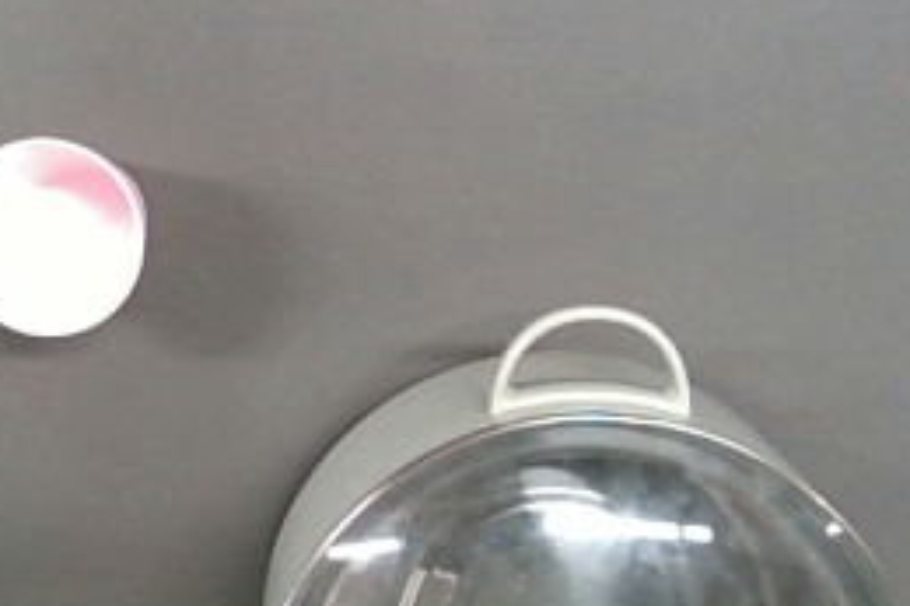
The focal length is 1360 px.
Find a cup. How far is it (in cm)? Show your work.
Position in the image: (50, 232)
Endpoints: (47, 138), (47, 338)
Size in pixels = 338 - 138 = 200 px
Actual size: about 8.0 cm
Depth = focal length * actual size / size in pixels = 1360 * 8.0 / 200 = 54.4 cm
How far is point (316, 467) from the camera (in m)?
0.622
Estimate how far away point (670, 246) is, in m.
0.600
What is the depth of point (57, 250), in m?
0.546
